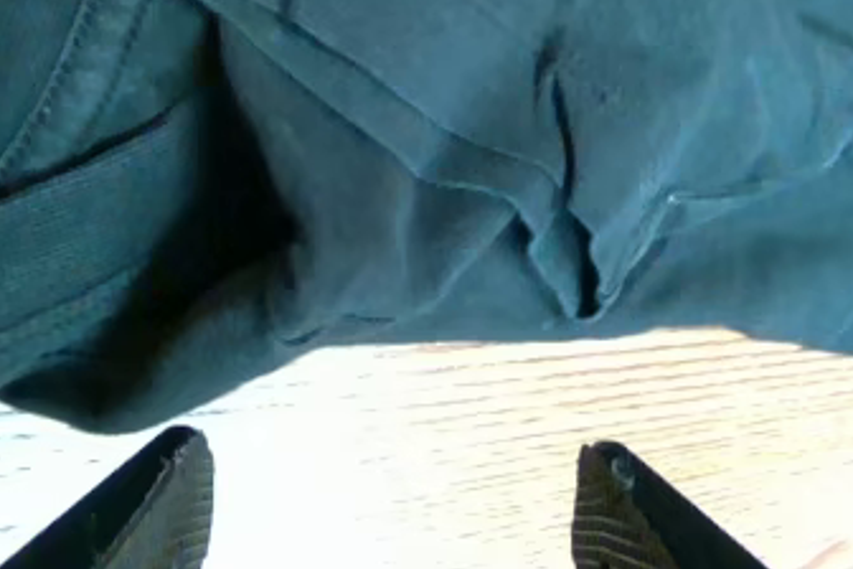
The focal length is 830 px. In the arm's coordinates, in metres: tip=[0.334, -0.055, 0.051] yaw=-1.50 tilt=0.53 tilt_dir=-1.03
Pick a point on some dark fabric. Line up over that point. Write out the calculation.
Dark fabric: pixel (524, 29)
Spot straight below the gripper: (247, 313)
Error right in the picture ≈ 0.060 m
Error up in the picture ≈ 0.047 m
Picture right, in the arm's axes = (cos(yaw), sin(yaw)) = (cos(-1.50), sin(-1.50)) = (0.071, -0.997)
Picture up, in the arm's axes = (-sin(yaw), cos(yaw)) = (0.997, 0.071)
Move = error right · picture right + error up · picture up = 0.060 · (0.071, -0.997) + 0.047 · (0.997, 0.071) = (0.051, -0.056) m
New position = tip + move = (0.334, -0.055) + (0.051, -0.056) = (0.385, -0.111) m
Distance to move = √(0.051² + (-0.056)²) = 0.076 m
Already lined up (within 0.02 m)? 0.076 ≥ 0.02, so no
